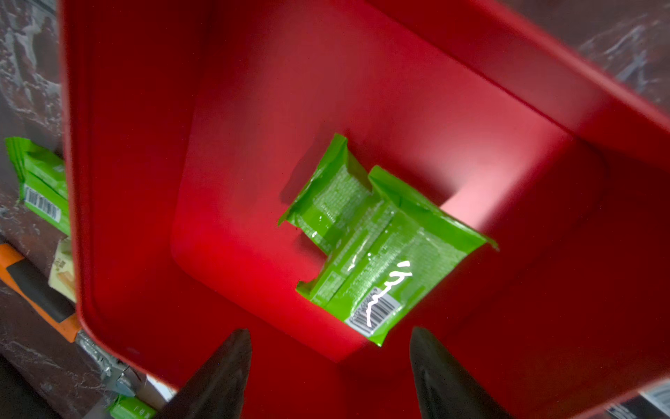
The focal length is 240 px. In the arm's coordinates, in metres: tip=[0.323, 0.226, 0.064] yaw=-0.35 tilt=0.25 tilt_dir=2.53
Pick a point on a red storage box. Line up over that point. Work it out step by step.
Red storage box: at (137, 203)
Going straight down, the gripper lands at: (341, 297)
Error right in the image ≈ -0.104 m
Error up in the image ≈ 0.039 m
Image right, in the arm's axes = (cos(yaw), sin(yaw)) = (cos(-0.35), sin(-0.35)) = (0.939, -0.343)
Image up, in the arm's axes = (-sin(yaw), cos(yaw)) = (0.343, 0.939)
Move = error right × image right + error up × image up = -0.104 × (0.939, -0.343) + 0.039 × (0.343, 0.939) = (-0.084, 0.072) m
Target = tip + move = (0.323, 0.226) + (-0.084, 0.072) = (0.239, 0.298) m
Length of the move = √((-0.084)² + 0.072²) = 0.111 m
Lined up before the move (within 0.02 m)? 0.111 ≥ 0.02, so no
